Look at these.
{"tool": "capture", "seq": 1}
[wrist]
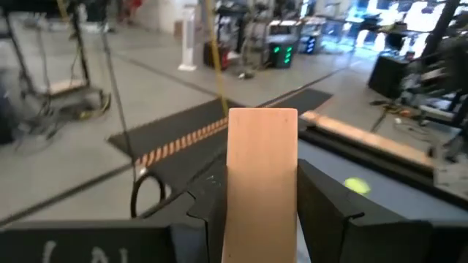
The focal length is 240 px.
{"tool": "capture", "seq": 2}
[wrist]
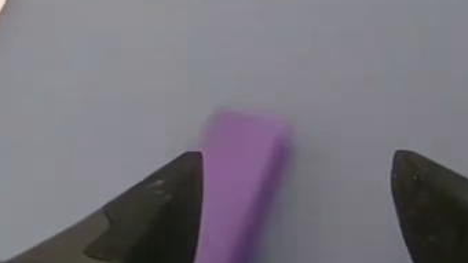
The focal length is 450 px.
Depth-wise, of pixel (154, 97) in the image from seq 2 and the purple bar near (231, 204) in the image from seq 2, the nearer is the purple bar near (231, 204) in the image from seq 2.
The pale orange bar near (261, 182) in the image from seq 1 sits 0.1 m from the camera.
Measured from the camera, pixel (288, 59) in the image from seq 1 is 4.5 m away.
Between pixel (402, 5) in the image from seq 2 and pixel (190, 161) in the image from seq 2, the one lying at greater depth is pixel (402, 5) in the image from seq 2.
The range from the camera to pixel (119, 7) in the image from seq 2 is 0.2 m.
